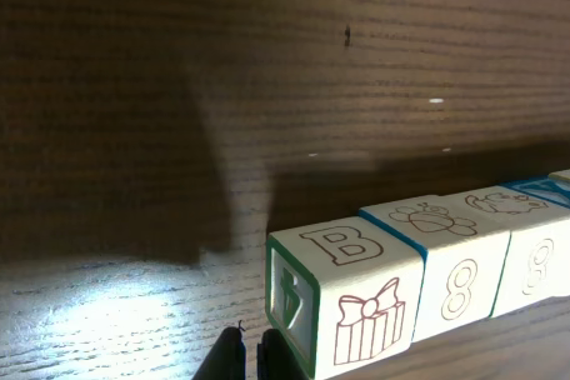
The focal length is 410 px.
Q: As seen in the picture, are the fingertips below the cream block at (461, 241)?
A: Yes.
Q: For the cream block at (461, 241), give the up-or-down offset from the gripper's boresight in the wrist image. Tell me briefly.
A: I'd say 1.8 centimeters up.
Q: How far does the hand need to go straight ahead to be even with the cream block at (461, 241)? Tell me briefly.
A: 1.9 centimeters in the pointing direction.
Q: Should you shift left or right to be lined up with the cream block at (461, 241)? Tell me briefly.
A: I'd say right.
